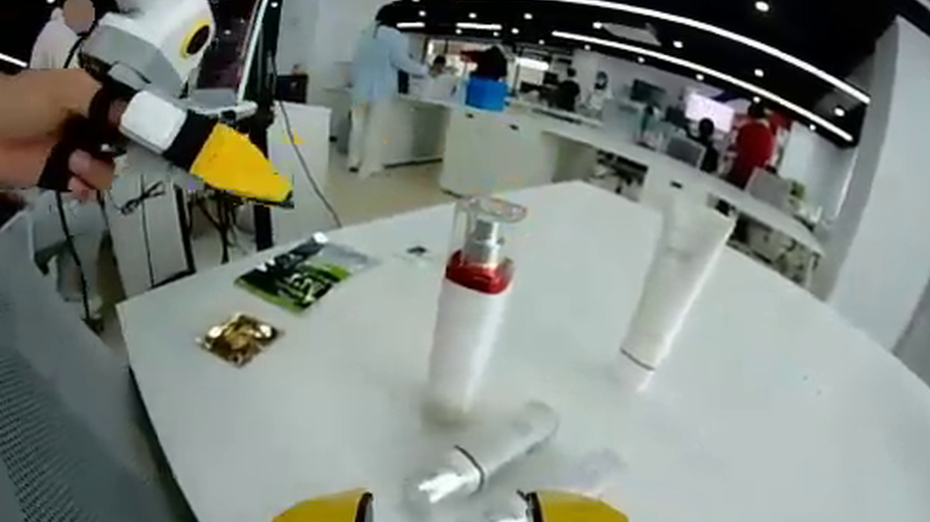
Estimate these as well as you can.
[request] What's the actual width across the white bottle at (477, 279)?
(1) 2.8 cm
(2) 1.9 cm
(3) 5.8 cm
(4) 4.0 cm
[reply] 4
